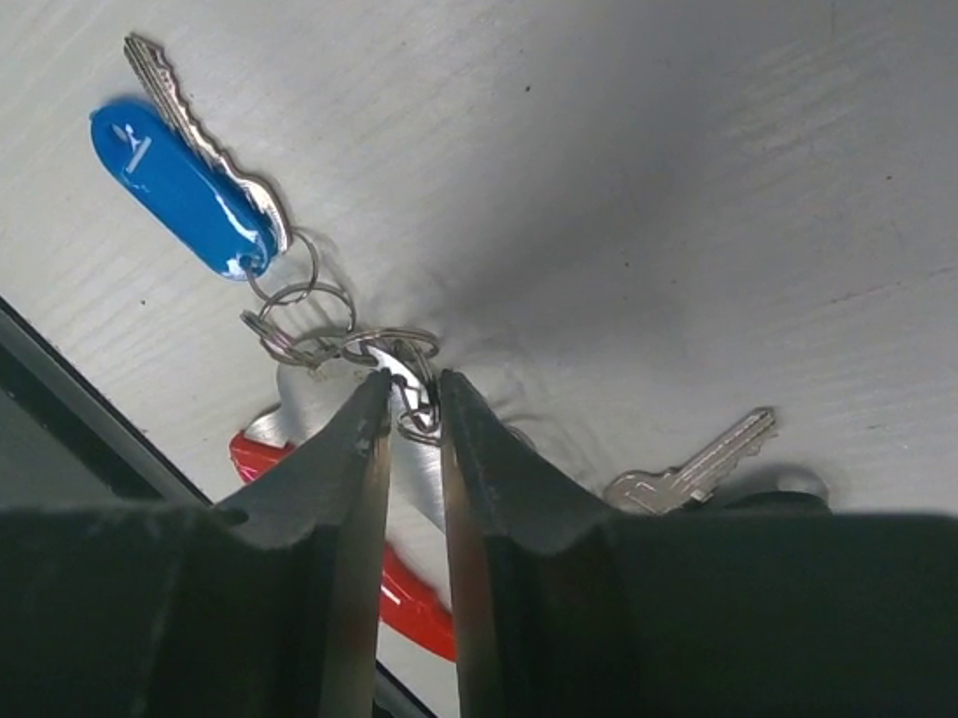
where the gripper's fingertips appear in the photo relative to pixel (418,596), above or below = above
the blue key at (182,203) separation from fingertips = 6.5 cm
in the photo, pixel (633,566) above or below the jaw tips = below
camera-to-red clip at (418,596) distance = 22.2 cm
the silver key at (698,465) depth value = 15.7 cm
